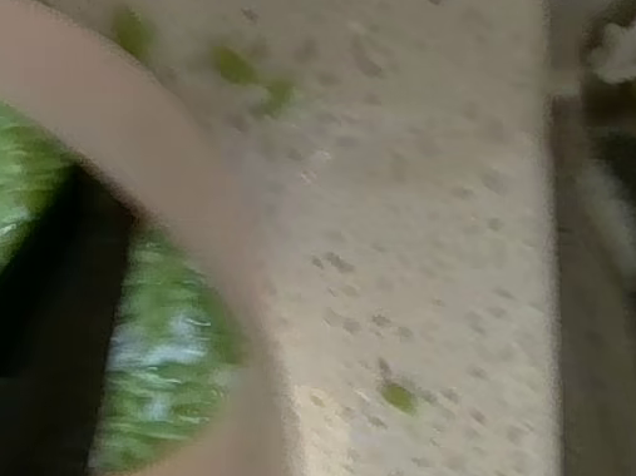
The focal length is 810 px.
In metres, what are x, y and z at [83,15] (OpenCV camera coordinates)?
(-0.036, -0.035, 0.123)

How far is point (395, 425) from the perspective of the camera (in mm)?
161

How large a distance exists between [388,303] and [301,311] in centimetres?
1.6

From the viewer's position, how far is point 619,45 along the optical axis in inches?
11.99

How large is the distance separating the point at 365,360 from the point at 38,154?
2.75 inches

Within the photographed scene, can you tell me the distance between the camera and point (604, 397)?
0.696ft

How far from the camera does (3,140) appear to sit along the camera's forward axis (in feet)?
0.433

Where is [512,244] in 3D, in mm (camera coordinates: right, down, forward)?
(33, 1, 140)

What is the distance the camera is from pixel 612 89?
319mm

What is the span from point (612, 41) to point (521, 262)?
0.200m

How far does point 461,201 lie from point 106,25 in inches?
2.54

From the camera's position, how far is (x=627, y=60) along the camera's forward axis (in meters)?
0.306

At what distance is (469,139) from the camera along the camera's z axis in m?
0.131

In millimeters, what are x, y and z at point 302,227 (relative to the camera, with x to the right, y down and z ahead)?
(-3, -2, 141)

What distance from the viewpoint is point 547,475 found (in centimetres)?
16.5

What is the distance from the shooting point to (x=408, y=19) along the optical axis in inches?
4.79

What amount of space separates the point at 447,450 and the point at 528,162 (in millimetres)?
64

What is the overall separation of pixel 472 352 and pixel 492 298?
12 millimetres
